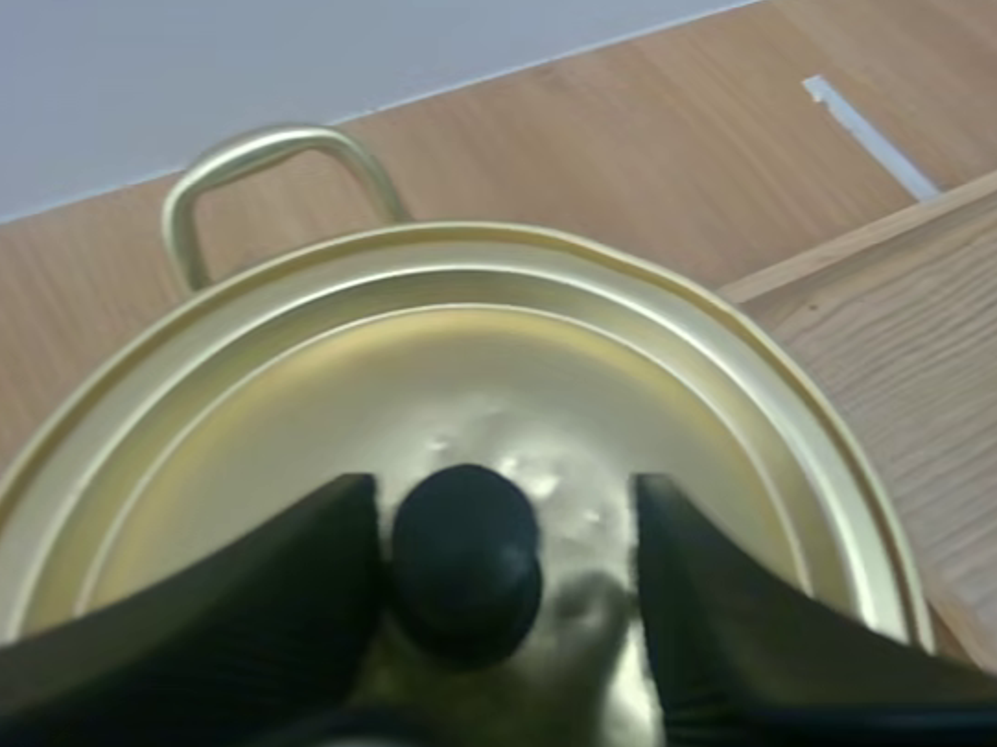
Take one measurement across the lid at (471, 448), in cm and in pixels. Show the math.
Real size ≈ 14.7 cm
Opposite edges: (51, 423), (868, 472)
Size in pixels = √((868 − 51)² + (472 − 423)²) = 818 px
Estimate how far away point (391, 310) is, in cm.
15.0
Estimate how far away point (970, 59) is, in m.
0.33
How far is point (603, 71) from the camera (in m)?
0.30
